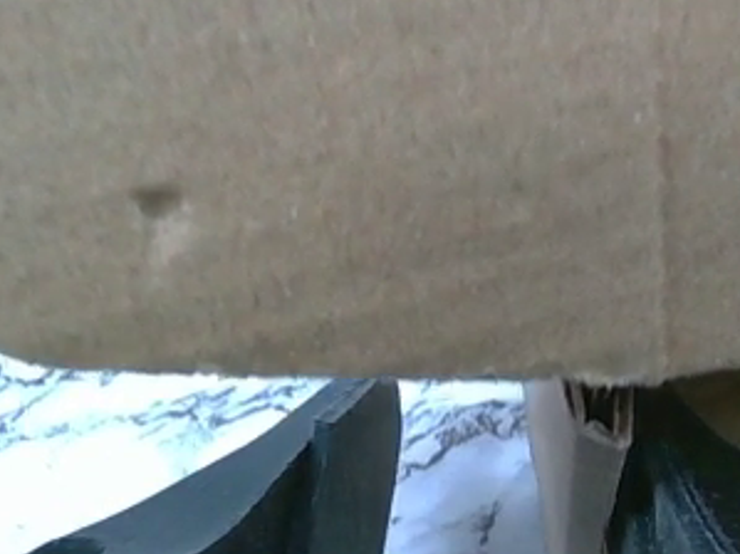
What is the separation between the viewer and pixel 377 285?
0.074 m

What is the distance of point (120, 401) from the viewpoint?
19.9 cm

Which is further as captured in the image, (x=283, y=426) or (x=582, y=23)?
(x=283, y=426)

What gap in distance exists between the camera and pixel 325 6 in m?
0.066

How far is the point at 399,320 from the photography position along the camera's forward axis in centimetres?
7.5

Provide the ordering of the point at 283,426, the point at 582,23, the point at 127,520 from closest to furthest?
1. the point at 582,23
2. the point at 127,520
3. the point at 283,426

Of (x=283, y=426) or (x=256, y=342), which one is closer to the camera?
(x=256, y=342)

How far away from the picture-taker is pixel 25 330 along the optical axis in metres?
0.075

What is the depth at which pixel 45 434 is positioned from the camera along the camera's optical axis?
19.8 cm

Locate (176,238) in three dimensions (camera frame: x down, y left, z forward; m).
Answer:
(-0.003, 0.013, 0.072)

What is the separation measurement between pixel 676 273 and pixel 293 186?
3.0cm

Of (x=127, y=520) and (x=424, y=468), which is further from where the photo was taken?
(x=424, y=468)

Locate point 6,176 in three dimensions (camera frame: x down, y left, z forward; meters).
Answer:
(-0.007, 0.024, 0.070)

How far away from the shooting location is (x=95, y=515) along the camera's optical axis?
18.6 cm

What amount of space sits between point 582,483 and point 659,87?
64mm

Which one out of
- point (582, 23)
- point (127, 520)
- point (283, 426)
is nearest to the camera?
point (582, 23)

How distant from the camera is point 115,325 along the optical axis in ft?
0.245

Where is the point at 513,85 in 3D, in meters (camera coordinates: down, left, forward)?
(-0.014, -0.010, 0.068)

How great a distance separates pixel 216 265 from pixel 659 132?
34mm

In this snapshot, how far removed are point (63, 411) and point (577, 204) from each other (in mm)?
151

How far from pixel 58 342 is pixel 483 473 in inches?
4.49

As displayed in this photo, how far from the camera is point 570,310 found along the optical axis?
0.076 m
